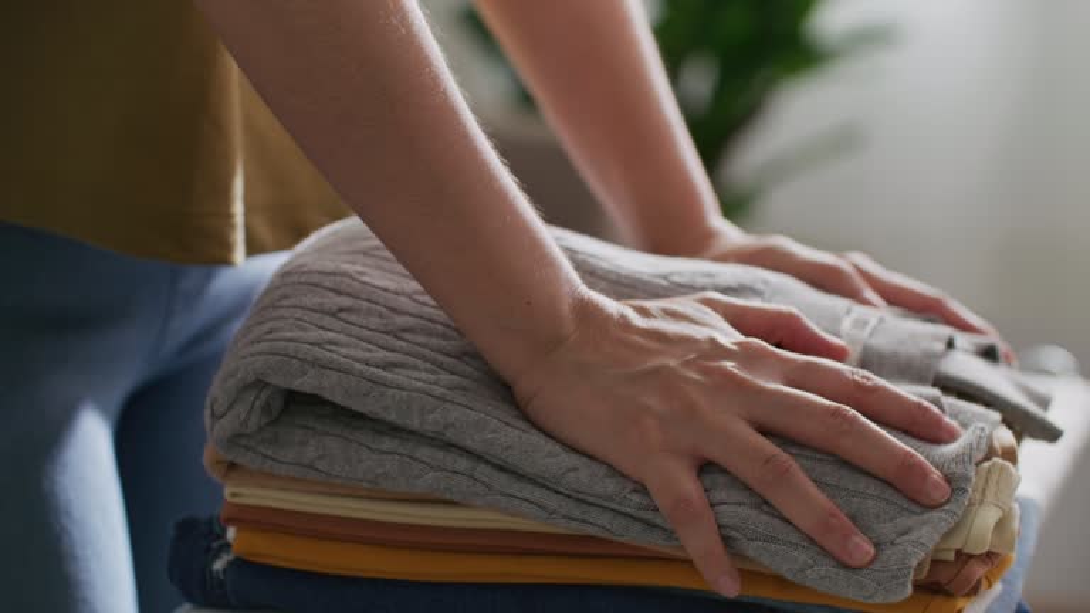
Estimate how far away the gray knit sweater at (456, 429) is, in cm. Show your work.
Endpoints: (245, 319), (973, 474)
Physical size ≈ 35.2 cm
Size in pixels = √((973 − 245)² + (474 − 319)²) = 744 px
Focal length ≈ 2430 px
Depth = focal length × physical size / size in pixels = 2430 × 35.2 / 744 = 115.0 cm
